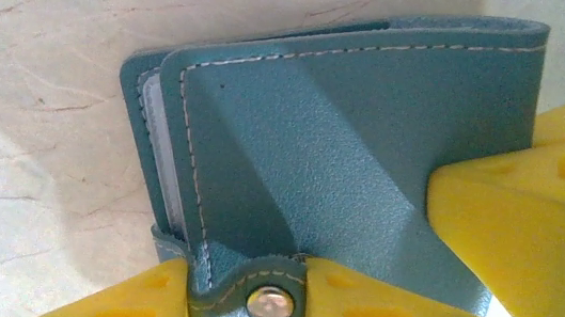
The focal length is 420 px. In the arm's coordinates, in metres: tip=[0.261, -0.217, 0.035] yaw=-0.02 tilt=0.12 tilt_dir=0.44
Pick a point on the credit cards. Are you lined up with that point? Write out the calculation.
Credit cards: pixel (163, 147)
Going straight down, the gripper lands at: (247, 283)
Offset right in the image: about -0.017 m
Offset up in the image: about 0.032 m
Image right, in the arm's axes = (cos(yaw), sin(yaw)) = (cos(-0.02), sin(-0.02)) = (1.000, -0.020)
Image up, in the arm's axes = (-sin(yaw), cos(yaw)) = (0.020, 1.000)
Move = offset right * image right + offset up * image up = -0.017 * (1.000, -0.020) + 0.032 * (0.020, 1.000) = (-0.016, 0.032) m
Target = tip + move = (0.261, -0.217) + (-0.016, 0.032) = (0.245, -0.185) m
Distance to move = sqrt((-0.016)^2 + 0.032^2) = 0.036 m
Lined up (within 0.02 m)? 0.036 >= 0.02, so no
